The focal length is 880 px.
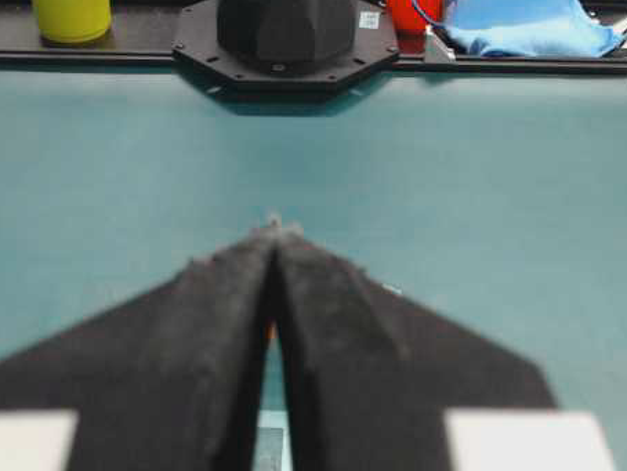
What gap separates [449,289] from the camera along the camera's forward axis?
1.904 ft

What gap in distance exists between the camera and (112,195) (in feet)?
2.095

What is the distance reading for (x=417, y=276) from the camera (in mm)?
587

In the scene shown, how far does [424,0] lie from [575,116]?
8.16 inches

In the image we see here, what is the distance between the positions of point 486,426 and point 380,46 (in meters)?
0.789

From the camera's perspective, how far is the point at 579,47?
0.864m

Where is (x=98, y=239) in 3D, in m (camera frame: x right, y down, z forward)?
(-0.147, 0.003, 0.597)

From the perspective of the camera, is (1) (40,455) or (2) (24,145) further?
(2) (24,145)

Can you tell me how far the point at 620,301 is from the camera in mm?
585

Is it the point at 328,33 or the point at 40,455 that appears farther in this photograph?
the point at 328,33

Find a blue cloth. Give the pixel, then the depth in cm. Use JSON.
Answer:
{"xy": [525, 15], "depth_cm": 89.4}

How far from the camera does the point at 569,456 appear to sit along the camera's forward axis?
65 millimetres

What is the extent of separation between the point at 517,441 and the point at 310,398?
0.057 ft

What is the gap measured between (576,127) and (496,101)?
0.240 feet

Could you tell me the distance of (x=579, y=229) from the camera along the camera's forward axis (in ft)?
2.112

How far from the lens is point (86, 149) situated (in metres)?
0.687

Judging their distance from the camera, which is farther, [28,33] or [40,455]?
[28,33]

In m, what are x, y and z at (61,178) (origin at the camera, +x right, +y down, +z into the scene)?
(-0.189, -0.043, 0.652)
